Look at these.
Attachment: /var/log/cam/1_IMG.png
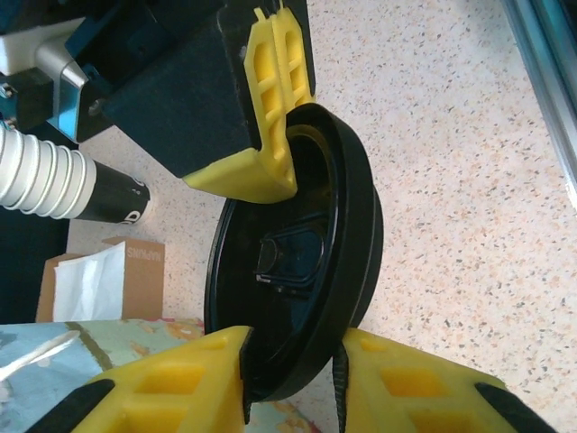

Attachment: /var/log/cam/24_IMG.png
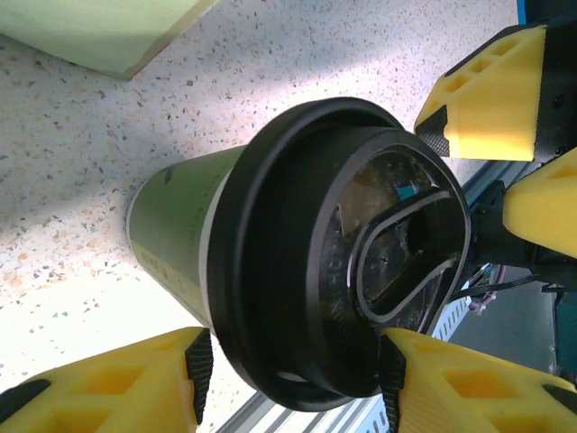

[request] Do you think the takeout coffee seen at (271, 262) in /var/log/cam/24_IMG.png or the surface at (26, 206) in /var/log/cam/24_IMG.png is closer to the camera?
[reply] It's the takeout coffee seen at (271, 262) in /var/log/cam/24_IMG.png.
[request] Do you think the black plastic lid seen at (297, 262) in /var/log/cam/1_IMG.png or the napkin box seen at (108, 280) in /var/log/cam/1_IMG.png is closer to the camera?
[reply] Should be the black plastic lid.
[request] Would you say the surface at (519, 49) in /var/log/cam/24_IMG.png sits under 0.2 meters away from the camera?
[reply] yes
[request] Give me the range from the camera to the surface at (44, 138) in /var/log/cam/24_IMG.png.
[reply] I'd say 0.149 meters.
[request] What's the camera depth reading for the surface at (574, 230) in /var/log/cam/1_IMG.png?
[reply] That's 0.235 meters.
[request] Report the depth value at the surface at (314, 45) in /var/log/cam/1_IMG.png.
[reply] I'd say 0.402 meters.
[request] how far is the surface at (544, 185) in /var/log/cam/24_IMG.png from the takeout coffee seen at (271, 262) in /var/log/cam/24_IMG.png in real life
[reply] They're about 0.074 meters apart.
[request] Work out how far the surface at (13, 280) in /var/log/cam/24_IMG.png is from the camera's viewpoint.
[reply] 0.145 meters, roughly.
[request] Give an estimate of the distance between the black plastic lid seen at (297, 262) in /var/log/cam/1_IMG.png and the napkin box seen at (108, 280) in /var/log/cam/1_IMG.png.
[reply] Straight line: 0.408 meters.
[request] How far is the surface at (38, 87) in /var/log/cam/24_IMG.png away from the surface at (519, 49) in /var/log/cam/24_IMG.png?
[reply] 0.199 meters or so.
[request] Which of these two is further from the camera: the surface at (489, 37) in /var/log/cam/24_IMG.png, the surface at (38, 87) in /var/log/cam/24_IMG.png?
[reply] The surface at (489, 37) in /var/log/cam/24_IMG.png sits farther back.
